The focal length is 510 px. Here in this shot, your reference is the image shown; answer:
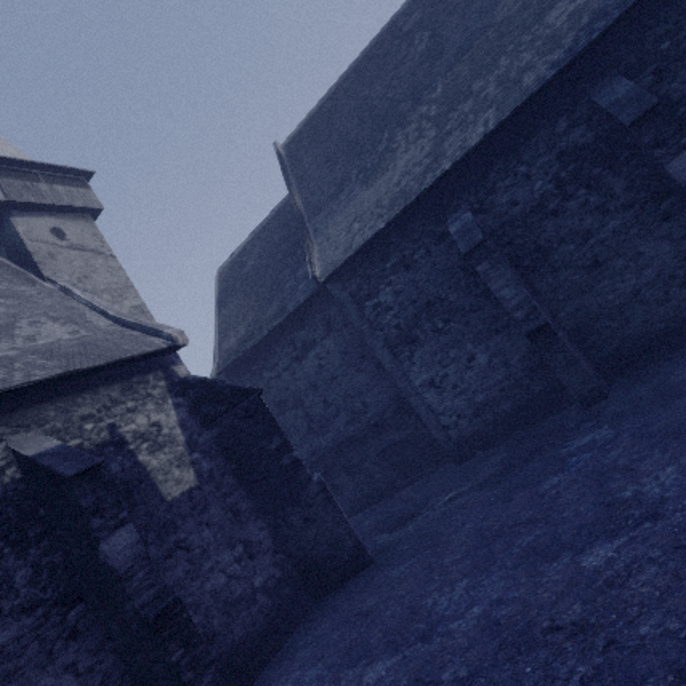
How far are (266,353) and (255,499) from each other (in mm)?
7620

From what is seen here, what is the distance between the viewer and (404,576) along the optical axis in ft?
33.0

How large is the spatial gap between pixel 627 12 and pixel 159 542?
14.9m

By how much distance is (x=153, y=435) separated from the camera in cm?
1097

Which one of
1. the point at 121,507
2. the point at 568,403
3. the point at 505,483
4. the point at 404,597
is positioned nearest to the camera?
the point at 121,507

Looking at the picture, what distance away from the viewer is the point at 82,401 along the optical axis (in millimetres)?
10094

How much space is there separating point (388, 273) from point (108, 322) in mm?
8201

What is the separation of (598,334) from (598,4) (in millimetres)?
7738

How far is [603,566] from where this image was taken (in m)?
6.48

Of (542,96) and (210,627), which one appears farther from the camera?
(542,96)

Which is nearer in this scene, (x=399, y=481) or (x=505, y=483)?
(x=505, y=483)

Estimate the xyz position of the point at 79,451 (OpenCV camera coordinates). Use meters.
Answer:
(-4.69, 1.92, 8.64)

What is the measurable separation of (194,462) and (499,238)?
32.0 feet

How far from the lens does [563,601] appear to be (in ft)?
20.6

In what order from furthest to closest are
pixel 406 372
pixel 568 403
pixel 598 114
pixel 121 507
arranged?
pixel 406 372, pixel 568 403, pixel 598 114, pixel 121 507

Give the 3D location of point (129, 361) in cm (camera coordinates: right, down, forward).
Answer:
(-491, 42, 1122)

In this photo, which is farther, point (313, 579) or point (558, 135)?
point (558, 135)

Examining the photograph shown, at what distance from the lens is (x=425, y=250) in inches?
596

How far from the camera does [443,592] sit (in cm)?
839

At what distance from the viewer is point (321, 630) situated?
10006 mm

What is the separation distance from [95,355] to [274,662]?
7.22 m

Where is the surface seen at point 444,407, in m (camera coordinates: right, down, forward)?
(2.93, 1.91, 15.73)

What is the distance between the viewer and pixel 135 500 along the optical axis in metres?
9.77
